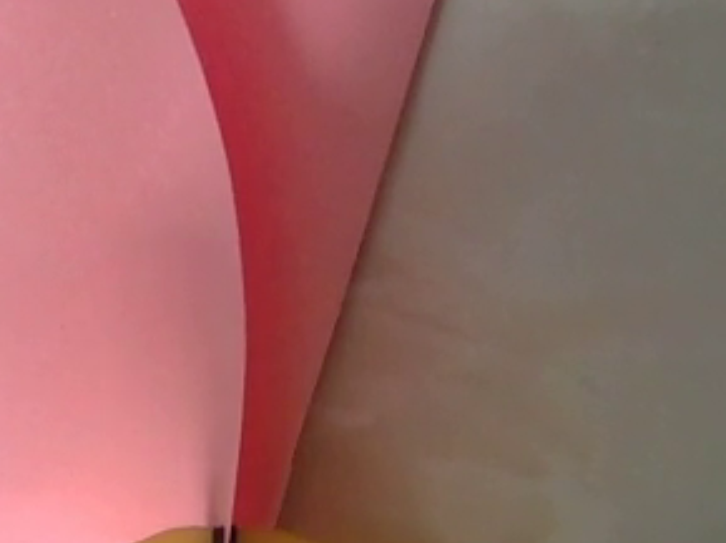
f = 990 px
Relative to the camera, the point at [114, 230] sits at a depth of 0.09 m.
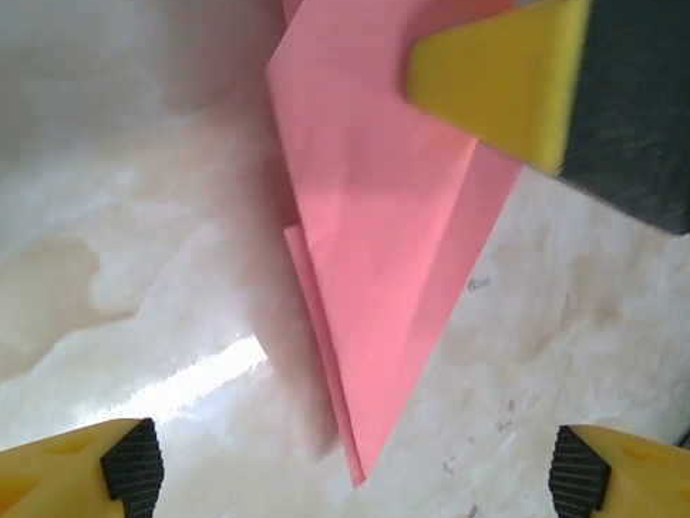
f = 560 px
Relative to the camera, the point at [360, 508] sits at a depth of 0.21 m.
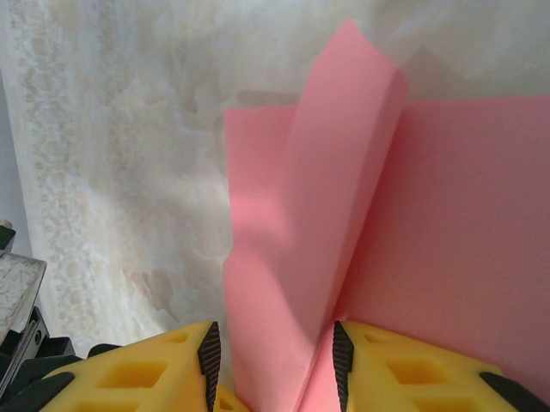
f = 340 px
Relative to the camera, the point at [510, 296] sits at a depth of 0.07 m.
